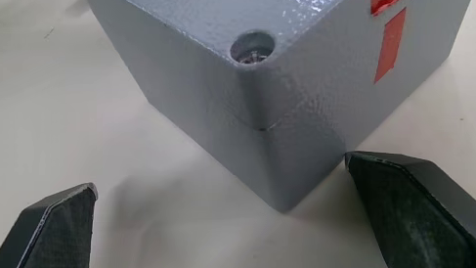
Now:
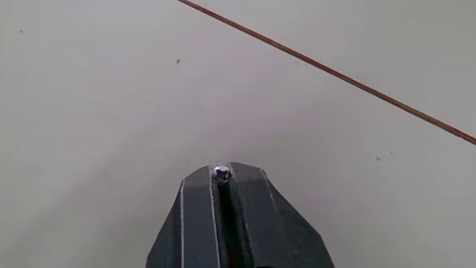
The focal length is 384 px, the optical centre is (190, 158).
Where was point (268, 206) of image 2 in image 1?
on the gripper
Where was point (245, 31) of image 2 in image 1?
out of view
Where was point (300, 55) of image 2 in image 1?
out of view
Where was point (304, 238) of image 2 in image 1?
on the gripper
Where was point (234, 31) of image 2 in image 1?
out of view
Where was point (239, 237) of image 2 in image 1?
on the gripper
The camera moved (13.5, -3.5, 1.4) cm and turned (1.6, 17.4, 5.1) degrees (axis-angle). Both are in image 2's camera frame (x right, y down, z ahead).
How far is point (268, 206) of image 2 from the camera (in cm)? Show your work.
In image 1: it moves with the camera, so can't triangulate
Depth by eye ≈ 7.2 cm
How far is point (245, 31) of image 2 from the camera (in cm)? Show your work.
In image 1: out of view, so can't triangulate
Depth by eye ≈ 18.4 cm
